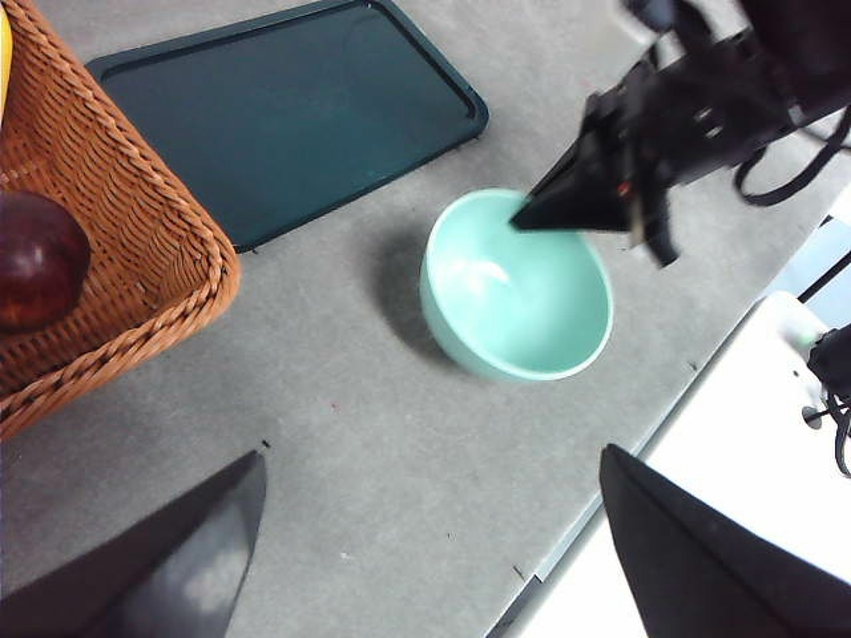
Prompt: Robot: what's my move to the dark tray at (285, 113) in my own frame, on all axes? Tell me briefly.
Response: 10.8 cm to the left, 5.8 cm up and 35.1 cm forward.

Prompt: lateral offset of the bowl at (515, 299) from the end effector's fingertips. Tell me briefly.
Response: Should be 5.4 cm to the right.

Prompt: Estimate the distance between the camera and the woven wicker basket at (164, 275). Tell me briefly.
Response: Approximately 32.3 cm.

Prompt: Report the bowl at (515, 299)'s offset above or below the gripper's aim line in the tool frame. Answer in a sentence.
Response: Move 6.2 cm down.

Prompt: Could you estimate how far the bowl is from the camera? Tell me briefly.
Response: Approximately 41.7 cm.

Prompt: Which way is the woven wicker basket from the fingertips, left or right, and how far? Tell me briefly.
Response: About 14.6 cm to the left, I think.

